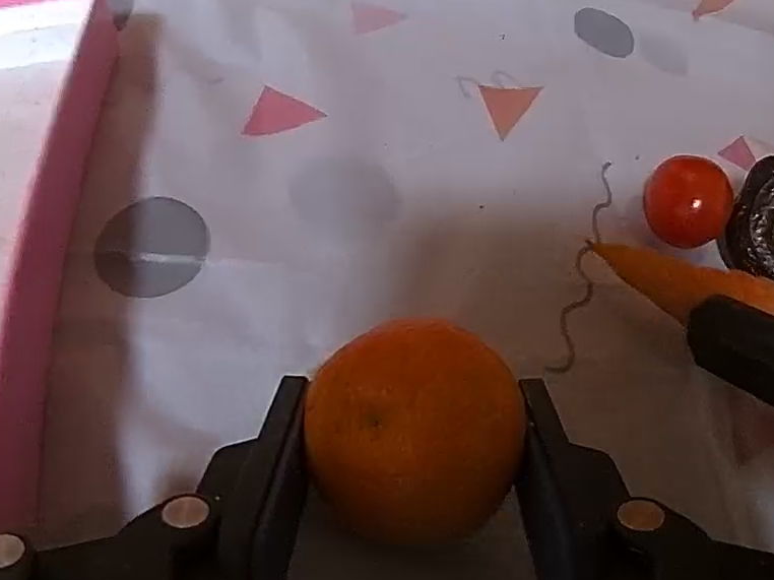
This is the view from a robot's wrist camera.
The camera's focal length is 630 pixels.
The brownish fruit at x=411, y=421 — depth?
9.3 centimetres from the camera.
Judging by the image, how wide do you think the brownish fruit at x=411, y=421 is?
Roughly 3.6 centimetres.
